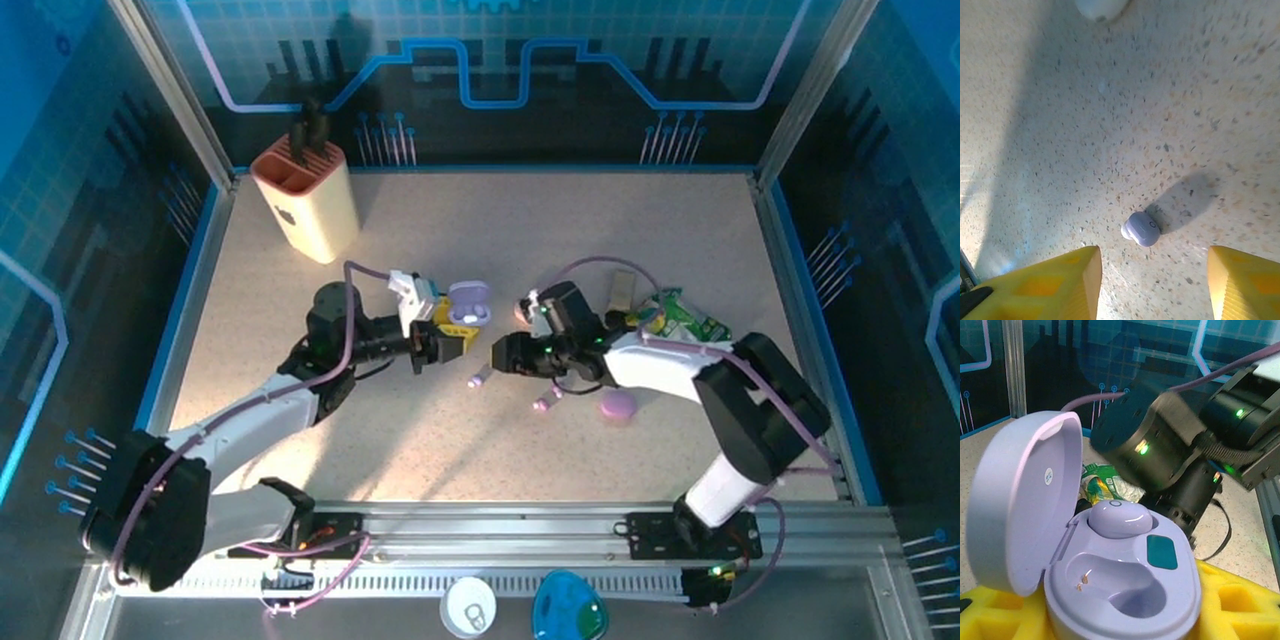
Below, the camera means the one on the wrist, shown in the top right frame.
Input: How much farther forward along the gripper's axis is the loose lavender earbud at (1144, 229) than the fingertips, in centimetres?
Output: 4.6
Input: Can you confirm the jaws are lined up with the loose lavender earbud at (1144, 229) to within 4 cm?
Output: yes
